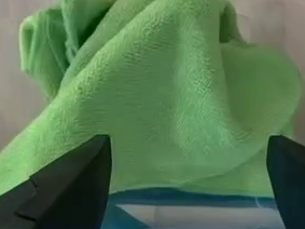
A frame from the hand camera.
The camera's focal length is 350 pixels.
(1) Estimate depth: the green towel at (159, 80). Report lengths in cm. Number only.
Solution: 18.9
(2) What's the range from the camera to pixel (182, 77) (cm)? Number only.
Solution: 18.8
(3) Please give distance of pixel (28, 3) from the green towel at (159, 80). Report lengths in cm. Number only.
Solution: 17.6
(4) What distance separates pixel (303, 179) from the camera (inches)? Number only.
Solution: 3.3
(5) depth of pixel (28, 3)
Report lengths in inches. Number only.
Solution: 11.8
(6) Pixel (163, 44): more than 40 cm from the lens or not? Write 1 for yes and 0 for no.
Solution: 0
